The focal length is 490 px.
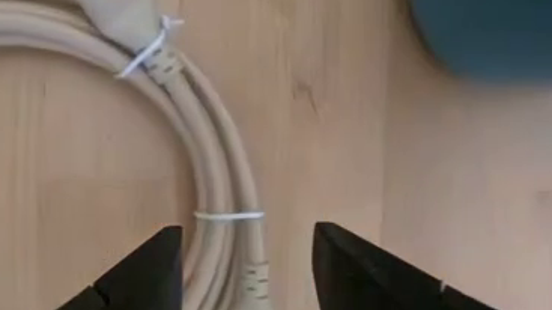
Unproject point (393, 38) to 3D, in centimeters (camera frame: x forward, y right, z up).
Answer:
(21.8, 4.9, 5.0)

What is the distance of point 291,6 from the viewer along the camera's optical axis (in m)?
0.19

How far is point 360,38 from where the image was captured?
210mm

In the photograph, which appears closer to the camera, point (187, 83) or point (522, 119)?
point (187, 83)

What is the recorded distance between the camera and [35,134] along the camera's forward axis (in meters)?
0.15

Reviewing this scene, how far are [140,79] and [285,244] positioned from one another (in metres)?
0.09

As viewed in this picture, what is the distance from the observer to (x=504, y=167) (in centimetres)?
25.6

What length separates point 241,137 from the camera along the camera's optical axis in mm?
184

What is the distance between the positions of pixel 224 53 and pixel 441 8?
8.5 cm

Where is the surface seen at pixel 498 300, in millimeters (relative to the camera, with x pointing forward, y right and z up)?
(258, 108, -72)

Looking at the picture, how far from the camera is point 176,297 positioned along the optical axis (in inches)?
3.50

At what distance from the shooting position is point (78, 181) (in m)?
0.15

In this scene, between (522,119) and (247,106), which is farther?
(522,119)

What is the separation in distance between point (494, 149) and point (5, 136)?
218mm

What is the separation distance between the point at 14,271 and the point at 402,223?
6.30 inches

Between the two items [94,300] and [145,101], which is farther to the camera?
[145,101]

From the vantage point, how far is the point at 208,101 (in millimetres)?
165
